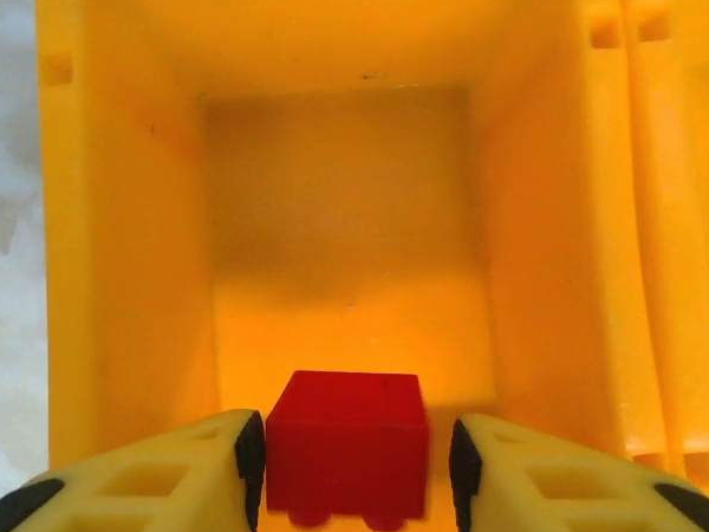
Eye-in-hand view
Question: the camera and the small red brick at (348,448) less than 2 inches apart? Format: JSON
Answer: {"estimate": false}

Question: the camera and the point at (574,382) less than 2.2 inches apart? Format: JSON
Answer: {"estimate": false}

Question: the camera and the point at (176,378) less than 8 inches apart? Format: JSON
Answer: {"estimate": true}

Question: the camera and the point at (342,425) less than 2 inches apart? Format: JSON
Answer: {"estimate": false}

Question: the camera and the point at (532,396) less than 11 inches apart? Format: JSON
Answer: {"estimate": true}

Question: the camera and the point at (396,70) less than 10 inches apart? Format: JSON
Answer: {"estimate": true}

